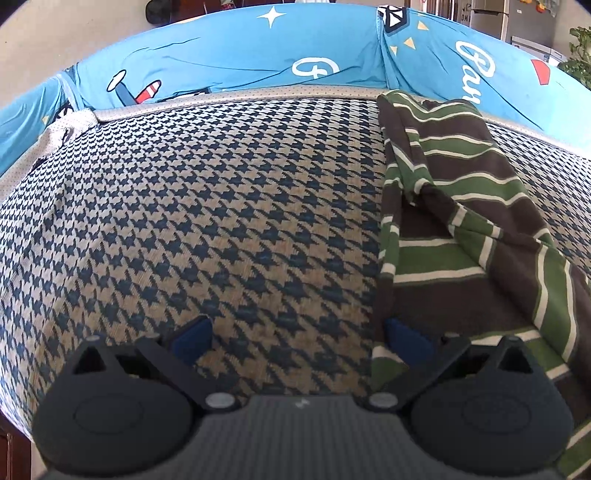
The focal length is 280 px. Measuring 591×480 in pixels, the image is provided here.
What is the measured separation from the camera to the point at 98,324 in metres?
0.148

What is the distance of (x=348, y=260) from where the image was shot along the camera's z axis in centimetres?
18.6

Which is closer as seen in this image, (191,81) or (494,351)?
(494,351)

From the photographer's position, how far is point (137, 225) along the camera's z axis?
0.215 m

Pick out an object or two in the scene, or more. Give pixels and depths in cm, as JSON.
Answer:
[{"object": "blue backrest", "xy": [229, 51], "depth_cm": 37.5}, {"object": "striped garment", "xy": [454, 229], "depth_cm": 18.0}]

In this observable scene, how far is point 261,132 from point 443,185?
0.708 ft

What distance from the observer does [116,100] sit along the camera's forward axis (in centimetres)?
42.6

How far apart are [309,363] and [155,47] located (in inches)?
23.21

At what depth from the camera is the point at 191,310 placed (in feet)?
0.530

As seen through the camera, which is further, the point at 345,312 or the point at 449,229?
the point at 449,229

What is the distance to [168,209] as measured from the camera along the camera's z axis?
226 mm

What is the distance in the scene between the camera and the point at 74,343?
13.7 centimetres

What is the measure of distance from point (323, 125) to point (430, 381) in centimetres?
31.5

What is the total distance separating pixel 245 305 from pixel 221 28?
0.483 metres

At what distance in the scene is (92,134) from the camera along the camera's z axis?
0.381 m

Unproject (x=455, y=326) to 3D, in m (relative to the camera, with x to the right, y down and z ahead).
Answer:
(0.093, 0.043, 0.143)

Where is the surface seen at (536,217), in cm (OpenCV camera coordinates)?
(22.0, -3.5, 18.5)
